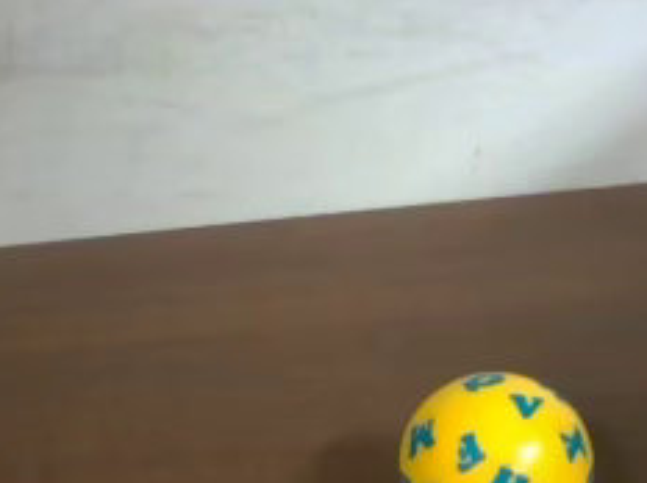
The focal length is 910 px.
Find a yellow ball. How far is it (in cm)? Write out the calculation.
Position in the image: (492, 453)
Edges: (401, 464), (592, 464)
Apparent span = 592 − 401 = 191 px
Actual span ≈ 6.7 cm
Depth = focal length × actual span ÷ apparent span = 910 × 6.7 ÷ 191 = 31.9 cm
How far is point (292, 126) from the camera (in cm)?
61.2
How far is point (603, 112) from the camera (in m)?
0.60
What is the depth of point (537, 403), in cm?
32.1
